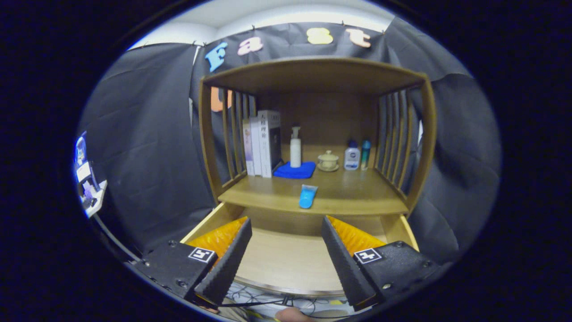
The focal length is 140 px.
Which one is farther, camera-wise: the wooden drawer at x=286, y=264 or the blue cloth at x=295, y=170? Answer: The blue cloth
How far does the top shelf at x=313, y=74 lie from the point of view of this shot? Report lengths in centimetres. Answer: About 31.7 cm
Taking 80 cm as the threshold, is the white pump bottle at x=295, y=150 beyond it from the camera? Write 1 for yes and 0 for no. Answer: 0
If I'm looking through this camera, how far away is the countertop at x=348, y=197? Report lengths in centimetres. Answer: About 37.0 cm
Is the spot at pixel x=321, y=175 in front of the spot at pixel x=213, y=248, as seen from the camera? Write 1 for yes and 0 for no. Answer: 0
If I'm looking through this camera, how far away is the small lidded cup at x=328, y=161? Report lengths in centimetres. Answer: About 54.4 cm
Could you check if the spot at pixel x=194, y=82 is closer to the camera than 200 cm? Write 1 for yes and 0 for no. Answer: 1
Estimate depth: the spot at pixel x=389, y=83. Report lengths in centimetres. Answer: About 27.9 cm
